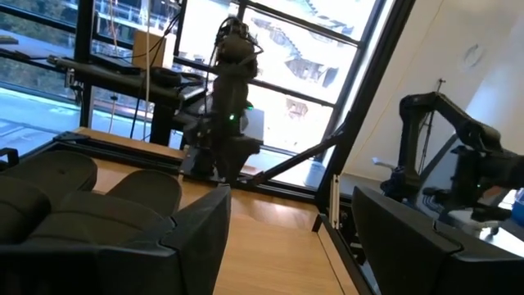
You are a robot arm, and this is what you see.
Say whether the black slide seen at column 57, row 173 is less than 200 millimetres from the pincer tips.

no

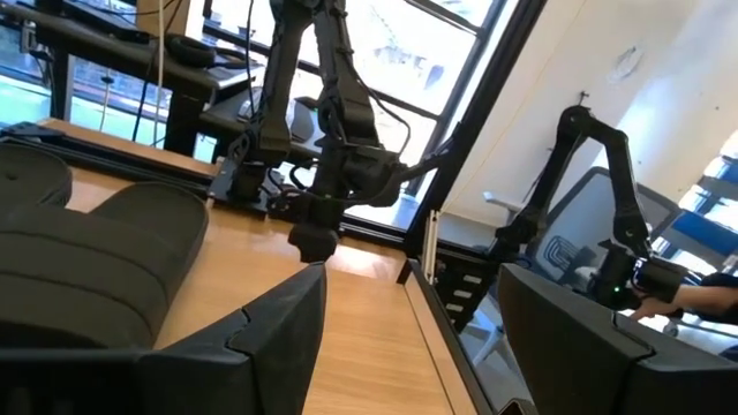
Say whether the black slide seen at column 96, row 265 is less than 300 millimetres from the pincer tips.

yes

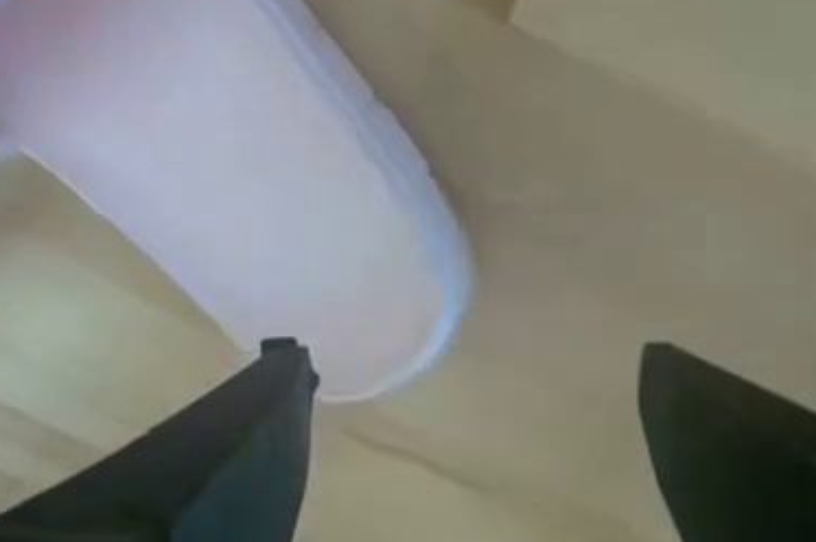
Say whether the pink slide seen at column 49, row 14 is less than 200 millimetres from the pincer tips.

yes

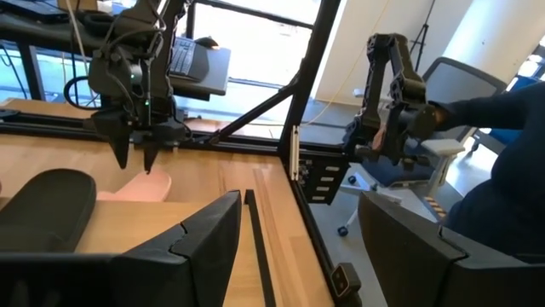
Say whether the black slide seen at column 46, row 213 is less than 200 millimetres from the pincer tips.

no

